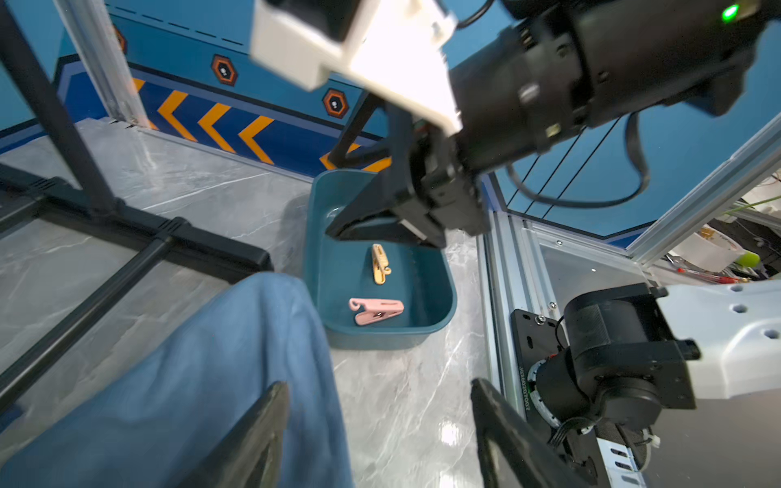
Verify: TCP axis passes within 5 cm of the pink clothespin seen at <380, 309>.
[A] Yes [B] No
B
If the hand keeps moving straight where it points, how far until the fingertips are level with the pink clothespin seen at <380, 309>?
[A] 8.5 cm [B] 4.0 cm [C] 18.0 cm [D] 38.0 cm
C
